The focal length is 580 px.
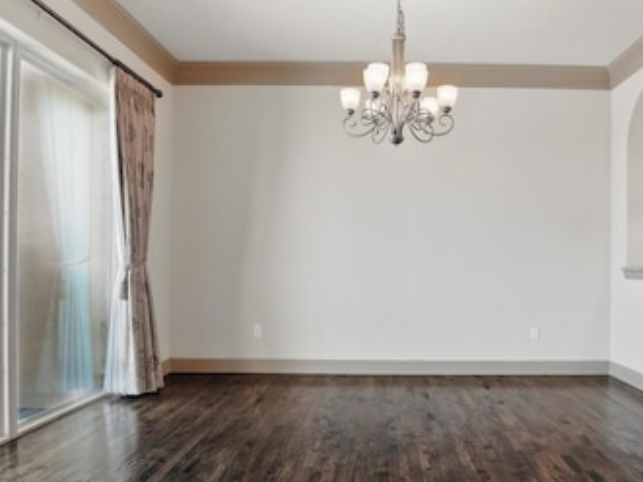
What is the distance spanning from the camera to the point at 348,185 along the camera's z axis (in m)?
5.67

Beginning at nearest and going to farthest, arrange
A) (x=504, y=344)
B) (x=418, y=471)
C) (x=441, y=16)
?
1. (x=418, y=471)
2. (x=441, y=16)
3. (x=504, y=344)

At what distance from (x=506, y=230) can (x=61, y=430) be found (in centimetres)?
401

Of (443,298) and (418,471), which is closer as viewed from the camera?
(418,471)

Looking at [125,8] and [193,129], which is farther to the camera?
[193,129]

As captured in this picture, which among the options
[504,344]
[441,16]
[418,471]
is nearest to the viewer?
[418,471]

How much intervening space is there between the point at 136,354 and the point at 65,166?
1.54 meters

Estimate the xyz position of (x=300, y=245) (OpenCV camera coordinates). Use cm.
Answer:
(-18, 6, 571)

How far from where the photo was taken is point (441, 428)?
12.3ft

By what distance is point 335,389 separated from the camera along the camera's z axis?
498cm

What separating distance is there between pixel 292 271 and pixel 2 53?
9.46 ft

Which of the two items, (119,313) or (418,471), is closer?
(418,471)

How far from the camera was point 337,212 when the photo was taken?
18.6 feet

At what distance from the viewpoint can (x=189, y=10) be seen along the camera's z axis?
15.2 ft

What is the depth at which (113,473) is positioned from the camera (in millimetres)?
3139

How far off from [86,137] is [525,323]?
13.6ft

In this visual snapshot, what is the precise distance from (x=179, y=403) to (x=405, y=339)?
2.13m

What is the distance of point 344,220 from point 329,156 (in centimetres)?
64

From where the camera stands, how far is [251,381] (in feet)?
17.7

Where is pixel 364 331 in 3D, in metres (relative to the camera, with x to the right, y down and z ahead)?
(0.44, 0.88, 5.61)

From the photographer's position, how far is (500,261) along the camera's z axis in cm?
549

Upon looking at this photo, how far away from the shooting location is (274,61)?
5.71 m

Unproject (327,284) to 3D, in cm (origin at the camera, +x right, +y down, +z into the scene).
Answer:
(8, 43, 567)
